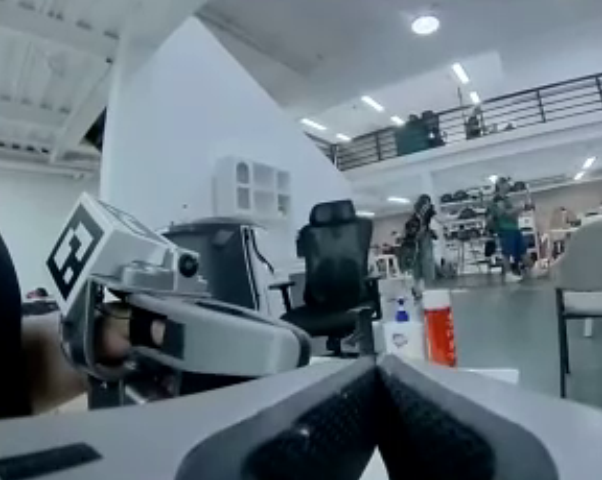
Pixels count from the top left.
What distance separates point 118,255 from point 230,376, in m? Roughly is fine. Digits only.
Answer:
0.11
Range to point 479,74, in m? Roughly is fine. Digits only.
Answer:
5.45
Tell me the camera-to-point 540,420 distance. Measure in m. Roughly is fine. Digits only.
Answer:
0.06
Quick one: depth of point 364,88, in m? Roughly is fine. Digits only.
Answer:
6.64
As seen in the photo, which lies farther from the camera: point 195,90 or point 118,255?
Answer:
point 195,90
